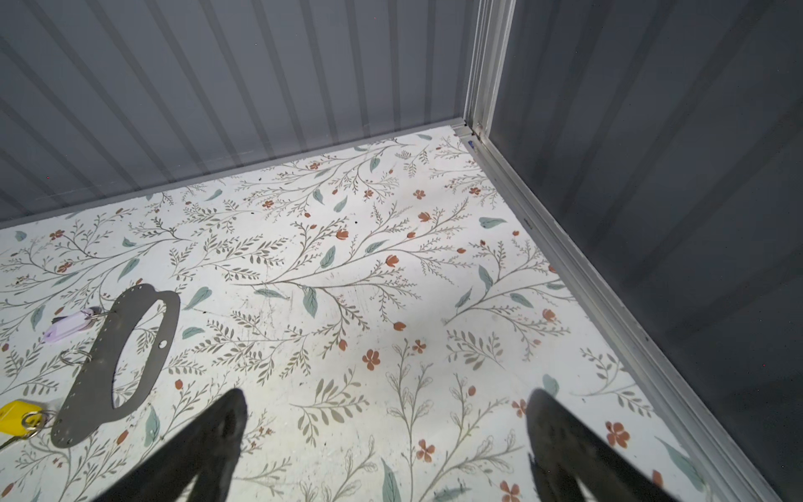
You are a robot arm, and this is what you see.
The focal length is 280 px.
Q1. Find the distance between the pale lilac key @ (69, 325) and the camera. (Unit: cm)
A1. Approx. 30.5 centimetres

Q2. Is the pale lilac key @ (69, 325) leftward or rightward of the gripper?
A2. Left

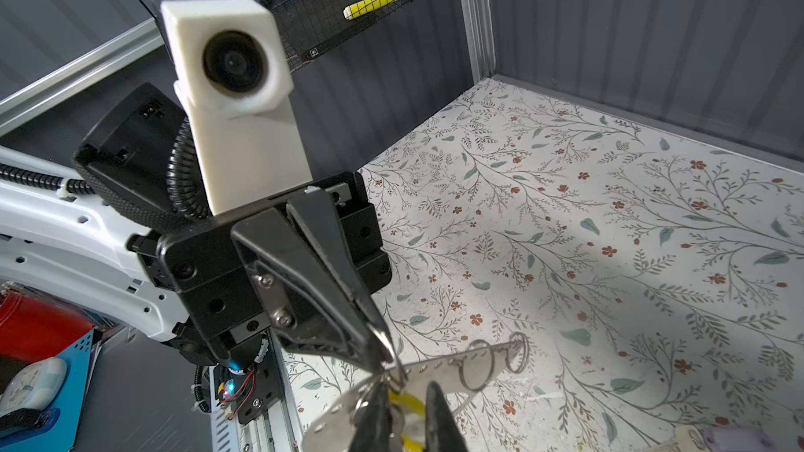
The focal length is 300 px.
Q3. Find the distance between the lilac key @ (736, 444) and the camera. (Unit: cm)
A3. Approx. 26.2 centimetres

Q4. Is the lilac key @ (736, 444) leftward or rightward of the gripper?
A4. Right

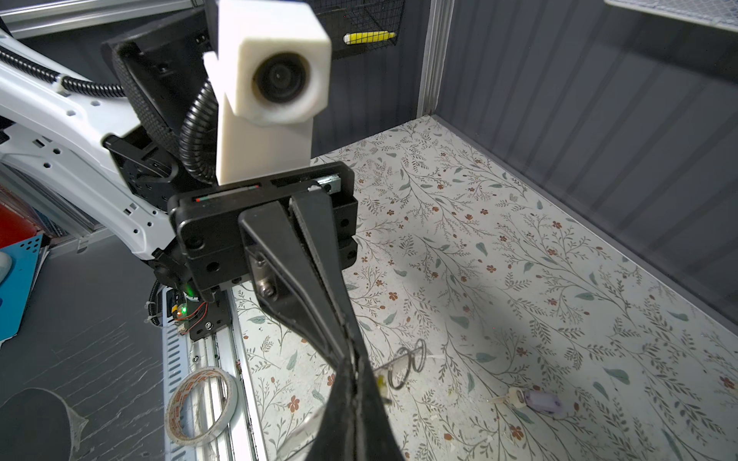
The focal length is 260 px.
Q5. Find the distance between the tan tape roll @ (201, 405) and the camera. (Unit: cm)
A5. Approx. 39.3 centimetres

Q6. Is the tan tape roll @ (201, 405) leftward or rightward of the gripper?
A6. Left

